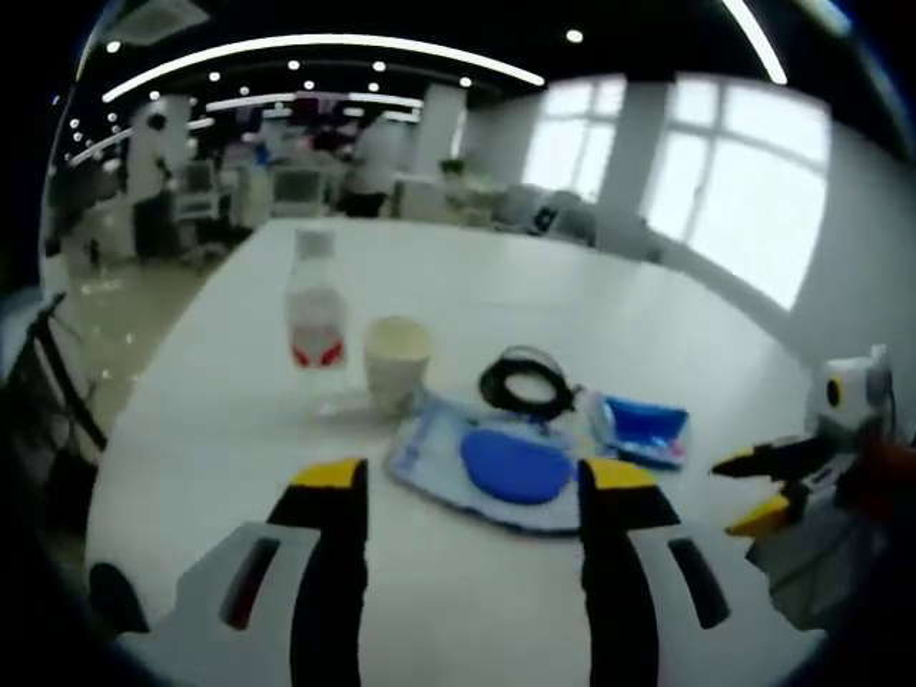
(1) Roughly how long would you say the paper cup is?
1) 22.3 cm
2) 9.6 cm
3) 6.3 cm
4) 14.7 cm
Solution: 2)
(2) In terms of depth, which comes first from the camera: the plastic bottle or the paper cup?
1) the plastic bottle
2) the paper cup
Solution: 1)
